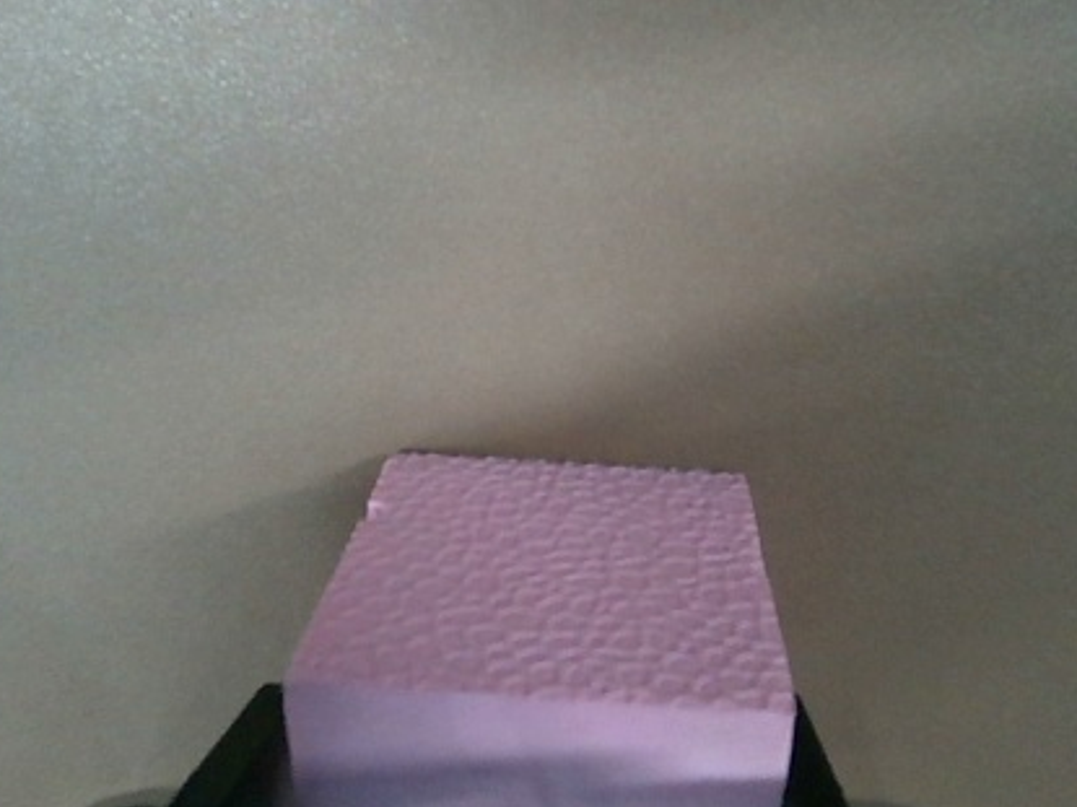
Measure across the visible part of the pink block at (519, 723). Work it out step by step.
Real span ≈ 5.9 cm
Endpoints: (289, 723), (790, 723)
Span in pixels = 790 − 289 = 501 px
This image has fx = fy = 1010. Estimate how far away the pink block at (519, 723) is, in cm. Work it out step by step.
Depth = focal length × real span ÷ span in pixels = 1010 × 5.9 ÷ 501 = 11.9 cm
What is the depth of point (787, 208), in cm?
15.3
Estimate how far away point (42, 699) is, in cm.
19.2
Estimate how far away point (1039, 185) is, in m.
0.152
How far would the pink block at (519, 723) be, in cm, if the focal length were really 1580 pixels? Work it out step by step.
Depth = focal length × real span ÷ span in pixels = 1580 × 5.9 ÷ 501 = 18.6 cm
